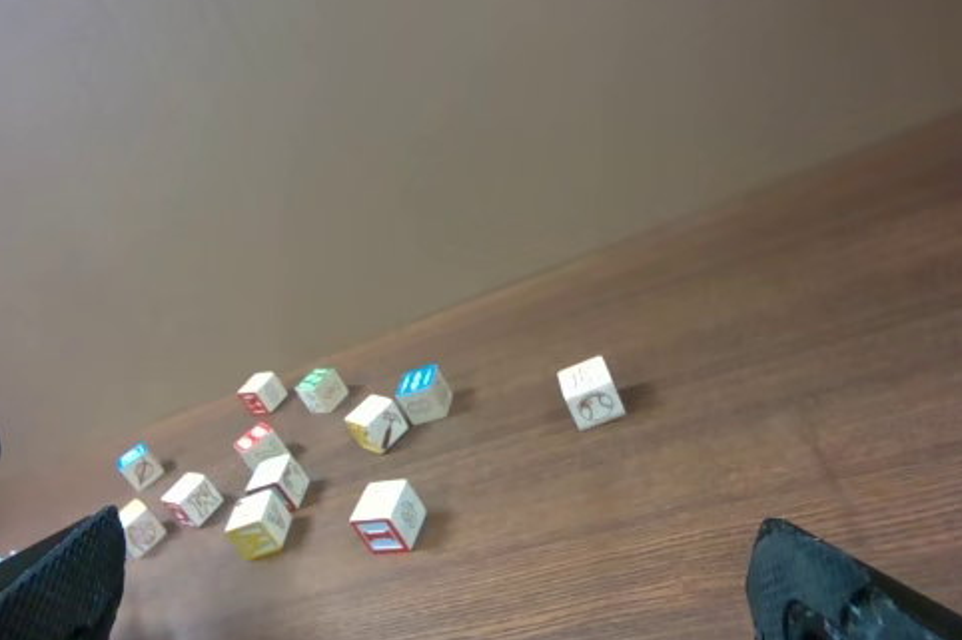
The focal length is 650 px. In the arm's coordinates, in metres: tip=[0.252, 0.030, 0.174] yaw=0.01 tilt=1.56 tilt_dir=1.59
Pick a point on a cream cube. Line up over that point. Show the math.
Cream cube: at (388, 519)
Spot straight below the gripper: below the image
Error right in the image ~ -0.108 m
Error up in the image ~ 0.209 m
Image right, in the arm's axes = (cos(yaw), sin(yaw)) = (cos(0.01), sin(0.01)) = (1.000, 0.010)
Image up, in the arm's axes = (-sin(yaw), cos(yaw)) = (-0.010, 1.000)
Move = error right * image right + error up * image up = -0.108 * (1.000, 0.010) + 0.209 * (-0.010, 1.000) = (-0.110, 0.208) m
Target = tip + move = (0.252, 0.030) + (-0.110, 0.208) = (0.142, 0.238) m
Distance to move = sqrt((-0.110)**2 + 0.208**2) = 0.235 m
Lined up before moving (within 0.02 m)? 0.235 >= 0.02, so no
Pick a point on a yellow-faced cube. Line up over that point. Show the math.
Yellow-faced cube: at (258, 523)
Spot straight below the gripper: below the image
Error right in the image ~ -0.208 m
Error up in the image ~ 0.252 m
Image right, in the arm's axes = (cos(yaw), sin(yaw)) = (cos(0.01), sin(0.01)) = (1.000, 0.010)
Image up, in the arm's axes = (-sin(yaw), cos(yaw)) = (-0.010, 1.000)
Move = error right * image right + error up * image up = -0.208 * (1.000, 0.010) + 0.252 * (-0.010, 1.000) = (-0.211, 0.250) m
Target = tip + move = (0.252, 0.030) + (-0.211, 0.250) = (0.041, 0.280) m
Distance to move = sqrt((-0.211)**2 + 0.250**2) = 0.327 m
Lined up before moving (within 0.02 m)? 0.327 >= 0.02, so no
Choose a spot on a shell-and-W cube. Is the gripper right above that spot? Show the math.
Shell-and-W cube: at (374, 421)
Spot straight below the gripper: below the image
Error right in the image ~ -0.131 m
Error up in the image ~ 0.320 m
Image right, in the arm's axes = (cos(yaw), sin(yaw)) = (cos(0.01), sin(0.01)) = (1.000, 0.010)
Image up, in the arm's axes = (-sin(yaw), cos(yaw)) = (-0.010, 1.000)
Move = error right * image right + error up * image up = -0.131 * (1.000, 0.010) + 0.320 * (-0.010, 1.000) = (-0.134, 0.319) m
Target = tip + move = (0.252, 0.030) + (-0.134, 0.319) = (0.118, 0.349) m
Distance to move = sqrt((-0.134)**2 + 0.319**2) = 0.346 m
Lined up (within 0.02 m)? 0.346 >= 0.02, so no
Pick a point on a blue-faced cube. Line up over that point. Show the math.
Blue-faced cube: at (424, 393)
Spot straight below the gripper: below the image
Error right in the image ~ -0.091 m
Error up in the image ~ 0.332 m
Image right, in the arm's axes = (cos(yaw), sin(yaw)) = (cos(0.01), sin(0.01)) = (1.000, 0.010)
Image up, in the arm's axes = (-sin(yaw), cos(yaw)) = (-0.010, 1.000)
Move = error right * image right + error up * image up = -0.091 * (1.000, 0.010) + 0.332 * (-0.010, 1.000) = (-0.094, 0.331) m
Target = tip + move = (0.252, 0.030) + (-0.094, 0.331) = (0.158, 0.361) m
Distance to move = sqrt((-0.094)**2 + 0.331**2) = 0.344 m
Lined up before moving (within 0.02 m)? 0.344 >= 0.02, so no
